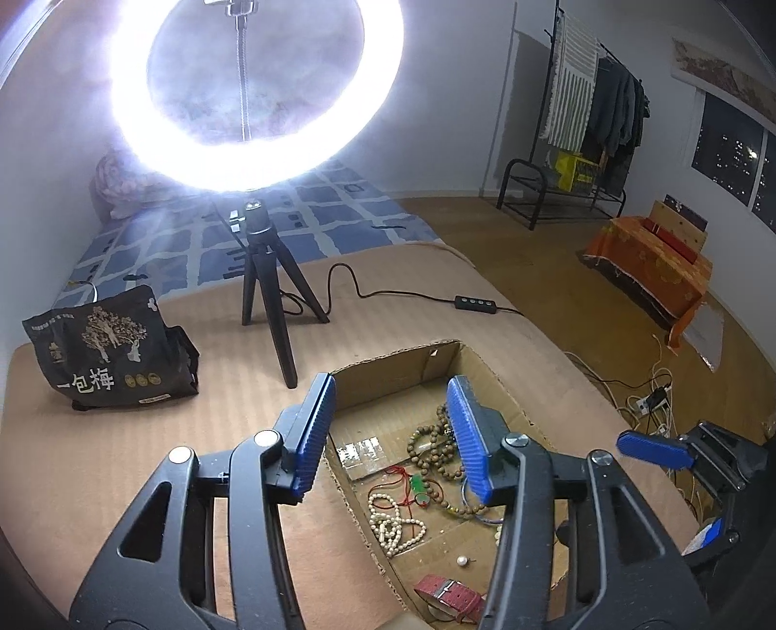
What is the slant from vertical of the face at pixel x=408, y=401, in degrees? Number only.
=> 89
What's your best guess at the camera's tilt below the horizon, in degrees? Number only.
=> 40
